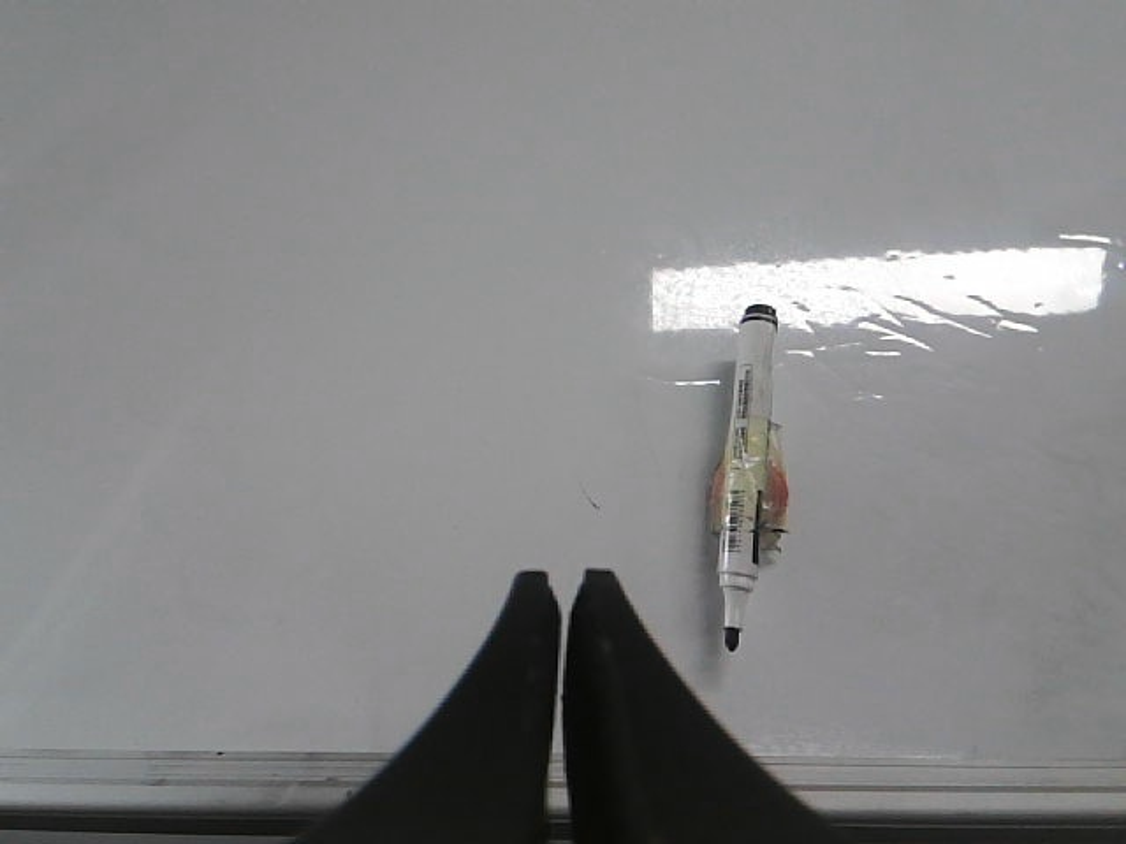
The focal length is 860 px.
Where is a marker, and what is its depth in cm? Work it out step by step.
Location: (745, 470)
Endpoints: (747, 308), (747, 602)
Size in the image = 602 − 308 = 294 px
Actual size ≈ 11.7 cm
Distance = focal length × actual size ÷ size in the image = 860 × 11.7 ÷ 294 = 34.2 cm
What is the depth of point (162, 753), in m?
0.311
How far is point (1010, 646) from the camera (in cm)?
32.5
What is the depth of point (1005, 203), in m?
0.402
